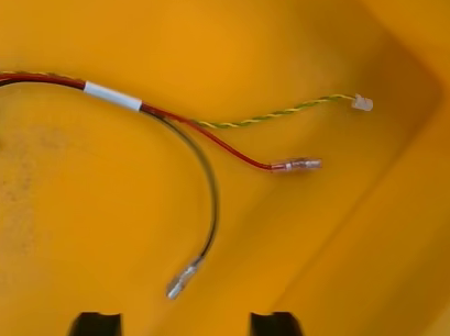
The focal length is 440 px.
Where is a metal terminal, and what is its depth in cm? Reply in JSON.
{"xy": [177, 284], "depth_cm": 19.2}
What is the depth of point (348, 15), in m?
0.194
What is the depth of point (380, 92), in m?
0.201
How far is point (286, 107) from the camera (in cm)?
19.3
